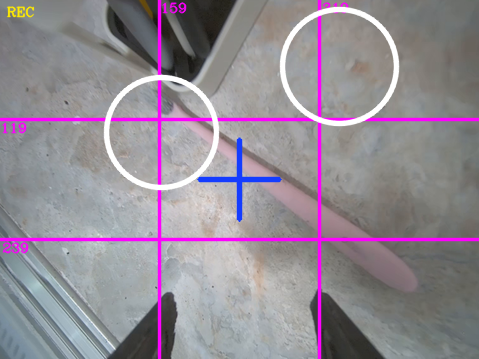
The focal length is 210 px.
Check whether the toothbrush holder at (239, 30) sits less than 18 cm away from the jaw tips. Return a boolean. True
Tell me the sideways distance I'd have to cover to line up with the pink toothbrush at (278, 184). Looks like 2.0 cm to the right.
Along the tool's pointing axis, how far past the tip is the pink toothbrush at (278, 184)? 5.3 cm more.
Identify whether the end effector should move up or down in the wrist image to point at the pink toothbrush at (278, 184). It has to go up to point at the pink toothbrush at (278, 184).
